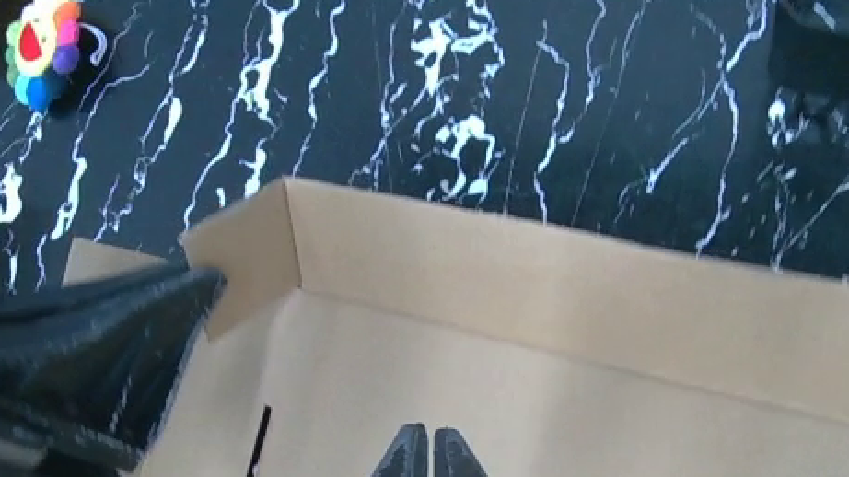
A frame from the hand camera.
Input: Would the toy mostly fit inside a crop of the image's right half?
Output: no
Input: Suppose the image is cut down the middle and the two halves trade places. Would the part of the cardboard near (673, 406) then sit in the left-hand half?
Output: yes
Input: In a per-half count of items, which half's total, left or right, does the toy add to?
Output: left
